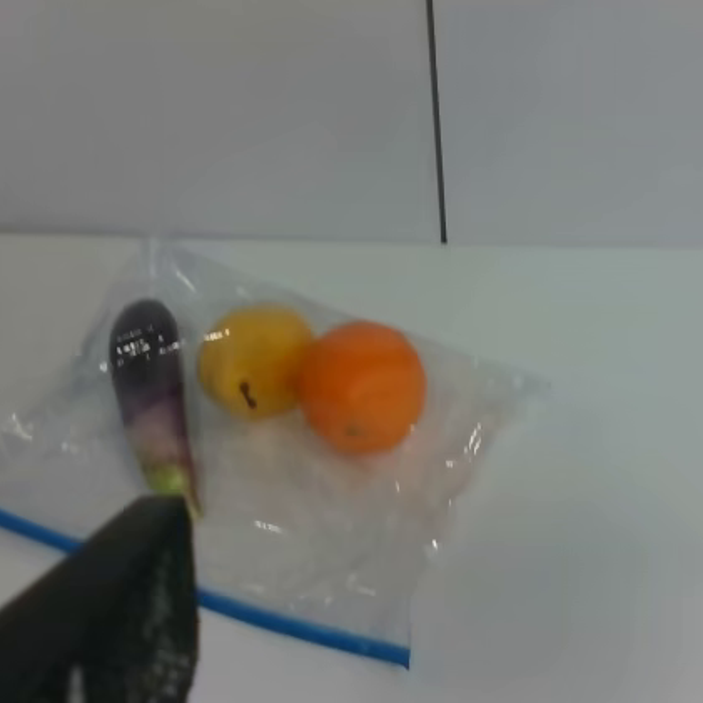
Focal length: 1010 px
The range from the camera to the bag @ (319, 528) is 0.568 m.
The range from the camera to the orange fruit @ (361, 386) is 0.574 m.
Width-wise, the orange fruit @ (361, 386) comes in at 0.077 m.
